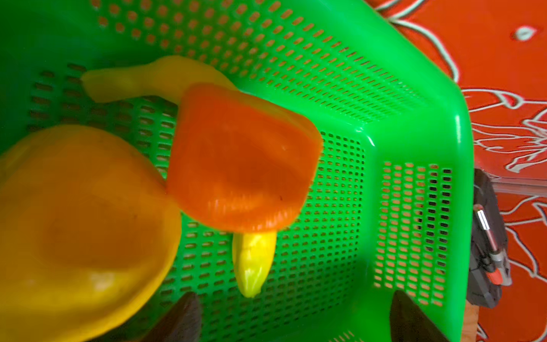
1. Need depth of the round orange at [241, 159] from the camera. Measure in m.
roughly 0.110 metres
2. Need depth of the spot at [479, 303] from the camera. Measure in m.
roughly 0.445 metres
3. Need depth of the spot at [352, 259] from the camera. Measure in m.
roughly 0.287 metres
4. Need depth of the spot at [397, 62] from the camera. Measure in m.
roughly 0.162 metres
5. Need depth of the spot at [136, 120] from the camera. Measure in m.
roughly 0.158 metres
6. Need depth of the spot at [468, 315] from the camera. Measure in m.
roughly 0.549 metres
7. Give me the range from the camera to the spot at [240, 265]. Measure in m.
roughly 0.175 metres
